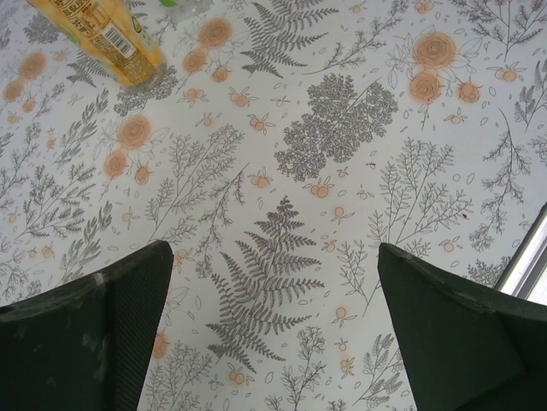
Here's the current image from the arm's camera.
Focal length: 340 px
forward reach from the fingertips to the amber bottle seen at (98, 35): 23 cm
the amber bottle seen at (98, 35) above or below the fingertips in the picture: above
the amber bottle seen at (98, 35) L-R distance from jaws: 16 cm left
